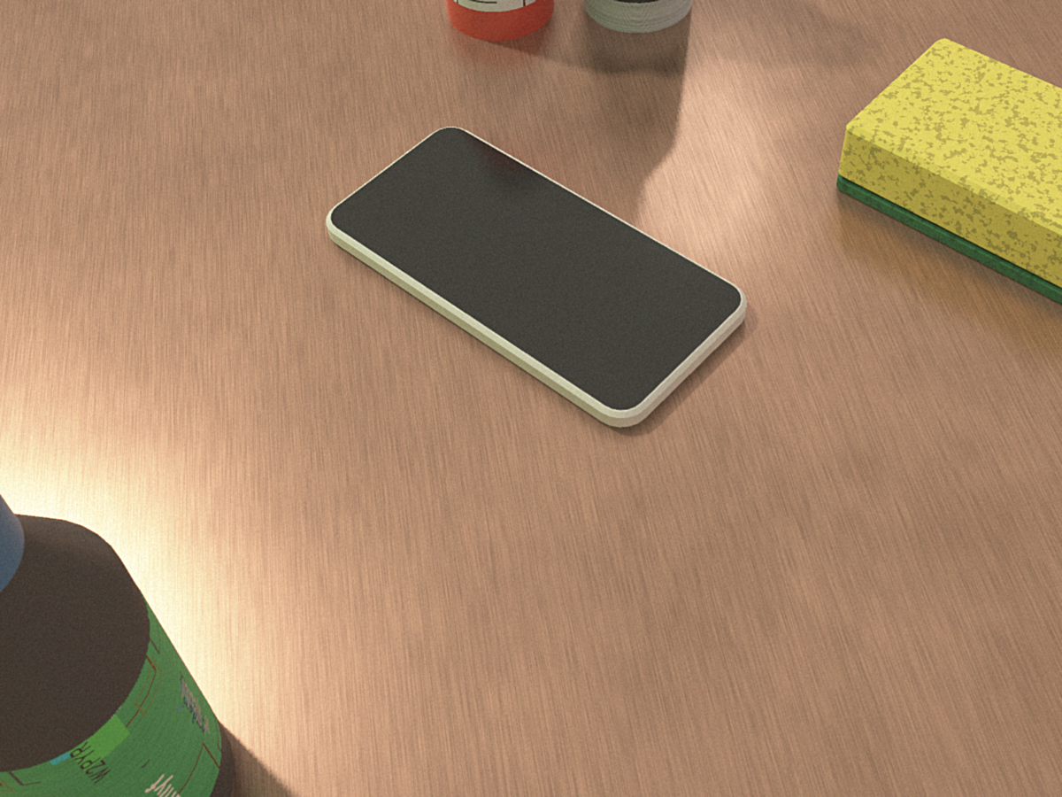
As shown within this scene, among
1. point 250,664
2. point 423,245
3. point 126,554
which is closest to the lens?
point 250,664

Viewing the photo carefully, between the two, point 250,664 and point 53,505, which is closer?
point 250,664

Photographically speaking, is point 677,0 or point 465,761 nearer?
point 465,761

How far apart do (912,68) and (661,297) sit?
0.441ft

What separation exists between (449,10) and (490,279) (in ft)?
0.533

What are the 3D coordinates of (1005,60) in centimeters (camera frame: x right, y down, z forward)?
(19.4, -13.8, 52.8)

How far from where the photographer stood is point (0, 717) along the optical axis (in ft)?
0.873

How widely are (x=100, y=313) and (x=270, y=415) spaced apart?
85 millimetres

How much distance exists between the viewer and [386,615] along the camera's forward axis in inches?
15.32

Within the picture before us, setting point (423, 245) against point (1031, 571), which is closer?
point (1031, 571)

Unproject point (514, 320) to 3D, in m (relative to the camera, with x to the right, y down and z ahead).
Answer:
(-0.006, -0.027, 0.447)

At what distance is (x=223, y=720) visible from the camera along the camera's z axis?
1.218ft

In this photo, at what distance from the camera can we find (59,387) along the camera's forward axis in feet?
1.478

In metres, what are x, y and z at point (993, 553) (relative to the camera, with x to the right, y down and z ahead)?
(0.140, 0.047, 0.390)

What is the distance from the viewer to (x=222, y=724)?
1.216 ft

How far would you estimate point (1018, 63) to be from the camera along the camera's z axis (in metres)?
0.527

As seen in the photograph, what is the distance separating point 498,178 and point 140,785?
0.266 metres

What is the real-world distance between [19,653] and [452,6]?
0.371m

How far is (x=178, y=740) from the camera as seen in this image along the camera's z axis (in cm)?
31.7

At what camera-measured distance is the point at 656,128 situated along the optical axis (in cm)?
51.5

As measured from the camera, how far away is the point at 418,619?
388mm

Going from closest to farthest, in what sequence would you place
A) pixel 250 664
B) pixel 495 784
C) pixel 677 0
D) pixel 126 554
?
pixel 495 784, pixel 250 664, pixel 126 554, pixel 677 0

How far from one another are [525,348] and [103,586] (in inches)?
7.52
